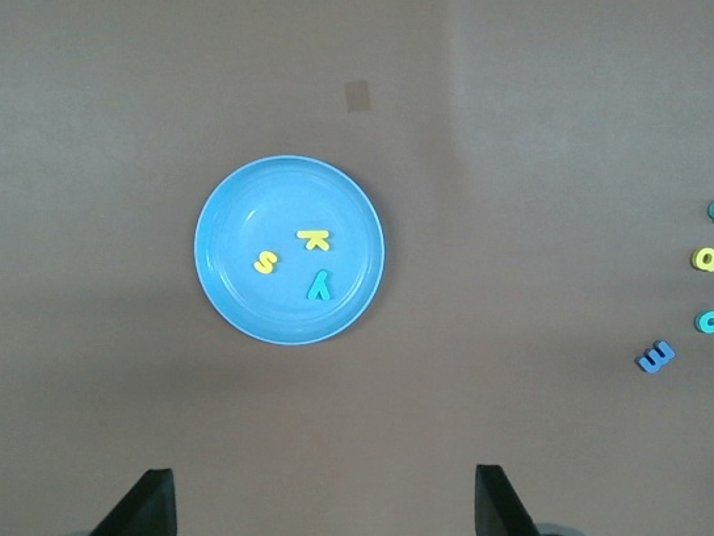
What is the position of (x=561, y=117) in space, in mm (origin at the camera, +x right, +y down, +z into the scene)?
(215, -159, 539)

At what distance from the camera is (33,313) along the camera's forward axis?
22.33 inches

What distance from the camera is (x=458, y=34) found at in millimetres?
527

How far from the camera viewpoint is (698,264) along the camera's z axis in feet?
1.82

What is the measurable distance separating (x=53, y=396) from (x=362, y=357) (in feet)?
1.18

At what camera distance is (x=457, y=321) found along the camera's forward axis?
22.38 inches

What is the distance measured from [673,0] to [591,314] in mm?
334

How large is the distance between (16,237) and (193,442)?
301mm

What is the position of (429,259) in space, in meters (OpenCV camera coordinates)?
(0.080, -0.009, 0.559)

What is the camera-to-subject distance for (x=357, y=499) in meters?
0.60

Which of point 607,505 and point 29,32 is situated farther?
point 607,505

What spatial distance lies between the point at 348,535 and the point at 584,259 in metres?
0.43

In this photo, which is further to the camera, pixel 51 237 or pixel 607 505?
pixel 607 505

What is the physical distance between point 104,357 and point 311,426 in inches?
9.80

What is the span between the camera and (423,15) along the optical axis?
0.52 metres

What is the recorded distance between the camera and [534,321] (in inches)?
22.39

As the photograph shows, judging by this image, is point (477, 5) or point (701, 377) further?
point (701, 377)

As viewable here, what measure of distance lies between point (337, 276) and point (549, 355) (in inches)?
10.12

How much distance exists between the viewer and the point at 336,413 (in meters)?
0.58

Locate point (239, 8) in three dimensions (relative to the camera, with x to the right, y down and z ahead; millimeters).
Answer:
(-120, -264, 523)

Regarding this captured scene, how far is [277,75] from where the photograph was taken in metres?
0.53
